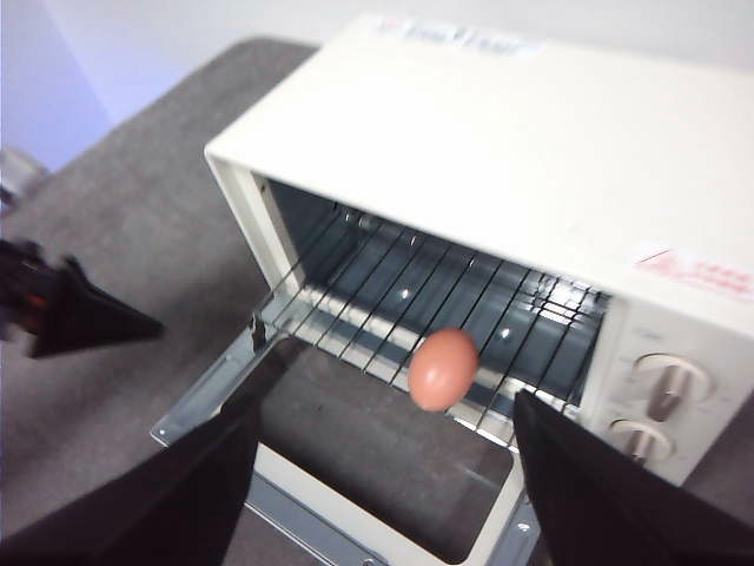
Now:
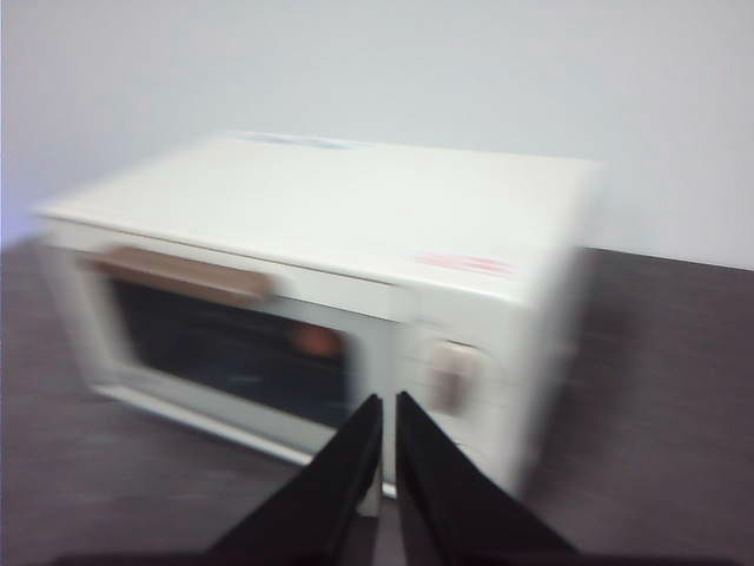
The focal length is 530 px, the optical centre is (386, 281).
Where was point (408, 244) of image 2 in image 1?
[627, 237]
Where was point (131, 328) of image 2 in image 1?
[298, 250]
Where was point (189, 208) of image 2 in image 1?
[368, 162]
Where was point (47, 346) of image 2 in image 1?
[211, 242]
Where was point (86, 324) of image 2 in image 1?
[261, 251]
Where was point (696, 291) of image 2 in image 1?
out of view
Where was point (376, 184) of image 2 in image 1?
[572, 127]
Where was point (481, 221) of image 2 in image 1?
[712, 200]
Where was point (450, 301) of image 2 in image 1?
[684, 325]
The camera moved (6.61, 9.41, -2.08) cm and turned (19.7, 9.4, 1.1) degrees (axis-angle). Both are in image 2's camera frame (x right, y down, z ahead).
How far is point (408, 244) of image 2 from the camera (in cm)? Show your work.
In image 1: (627, 237)
Lens distortion: small
Without the rotation = (627, 237) rotated by (-19.7, -9.4, -1.1) degrees = (534, 416)
Disparity in y = 416 - 244 = 172 px
Pixels from centre = 416 - 281 = 135 px
Depth = (focal length * move down - pixels from centre * move ahead) / disparity = (530 * 9.41 - 135 * (-2.08)) / 172 = (4987.3 - (-280.8)) / 172 = 5268.1 / 172 = 30.6 cm
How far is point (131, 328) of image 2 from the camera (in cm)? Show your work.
In image 1: (298, 250)
Lens distortion: small
Without the rotation = (298, 250) rotated by (-19.7, -9.4, -1.1) degrees = (200, 442)
Disparity in y = 442 - 328 = 114 px
Pixels from centre = 442 - 281 = 161 px
Depth = (focal length * move down - pixels from centre * move ahead) / disparity = (530 * 9.41 - 161 * (-2.08)) / 114 = (4987.3 - (-334.88)) / 114 = 5322.18 / 114 = 46.7 cm
